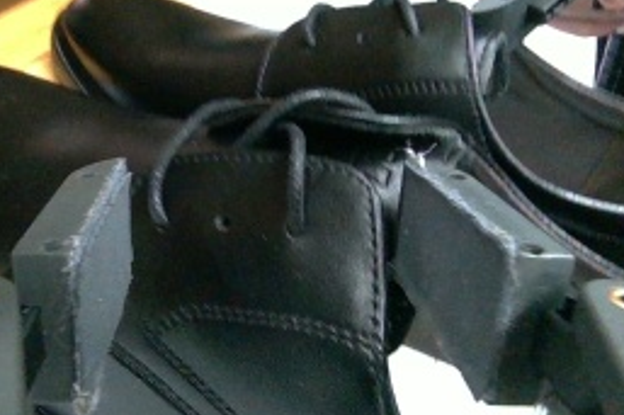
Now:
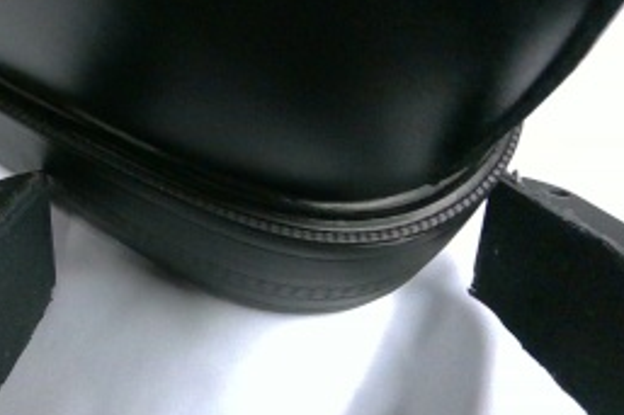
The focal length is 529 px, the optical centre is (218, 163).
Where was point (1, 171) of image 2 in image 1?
out of view
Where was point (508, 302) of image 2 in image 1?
on the gripper
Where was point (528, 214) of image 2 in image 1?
on the gripper
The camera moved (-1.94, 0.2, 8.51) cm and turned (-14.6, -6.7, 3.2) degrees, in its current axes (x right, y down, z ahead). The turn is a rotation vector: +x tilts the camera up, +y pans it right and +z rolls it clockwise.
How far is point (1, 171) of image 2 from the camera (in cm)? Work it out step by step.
Match in image 1: out of view, so can't triangulate
Depth by eye ≈ 10.9 cm
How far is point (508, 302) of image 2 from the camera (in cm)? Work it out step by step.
Match in image 1: it moves with the camera, so can't triangulate
Depth by eye ≈ 8.5 cm
